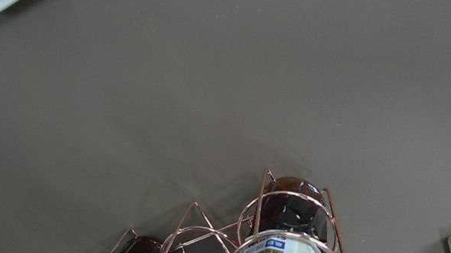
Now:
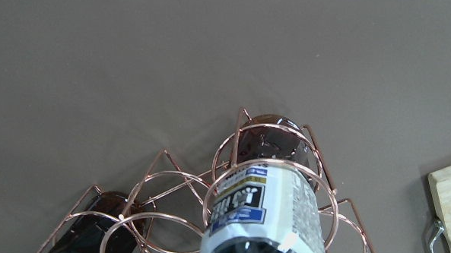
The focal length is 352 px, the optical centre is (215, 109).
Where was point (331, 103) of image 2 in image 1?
[351, 167]
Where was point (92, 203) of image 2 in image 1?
[128, 247]
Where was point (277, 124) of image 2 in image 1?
[298, 190]
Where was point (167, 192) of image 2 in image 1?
[196, 240]
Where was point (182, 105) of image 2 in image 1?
[212, 163]
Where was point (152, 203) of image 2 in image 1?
[181, 249]
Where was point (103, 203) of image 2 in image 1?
[138, 247]
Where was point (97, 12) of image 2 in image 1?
[142, 83]
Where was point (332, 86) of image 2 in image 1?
[352, 152]
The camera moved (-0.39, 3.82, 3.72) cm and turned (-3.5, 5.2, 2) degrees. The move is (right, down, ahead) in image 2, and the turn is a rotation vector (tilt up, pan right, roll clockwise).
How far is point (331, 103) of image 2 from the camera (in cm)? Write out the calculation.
Match in image 1: (351, 167)
Lens distortion: small
With the camera's turn undone = (351, 167) rotated by (3.5, -5.2, -2) degrees = (316, 140)
Shift in y = 140 − 103 = 37 px
Pixels from centre = 140 − 109 = 31 px
Depth = (focal length × move down − pixels from centre × move ahead) ÷ shift = (352 × 3.82 − 31 × 3.72) ÷ 37 = (1344.64 − 115.32) ÷ 37 = 1229.32 ÷ 37 = 33.2 cm
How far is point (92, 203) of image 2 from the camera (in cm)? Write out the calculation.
Match in image 1: (128, 247)
Lens distortion: small
With the camera's turn undone = (128, 247) rotated by (3.5, -5.2, -2) degrees = (100, 229)
Shift in y = 229 − 203 = 26 px
Pixels from centre = 229 − 109 = 120 px
Depth = (focal length × move down − pixels from centre × move ahead) ÷ shift = (352 × 3.82 − 120 × 3.72) ÷ 26 = (1344.64 − 446.4) ÷ 26 = 898.24 ÷ 26 = 34.5 cm
